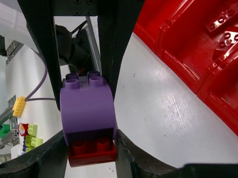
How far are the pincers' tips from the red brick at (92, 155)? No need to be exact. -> 31 mm
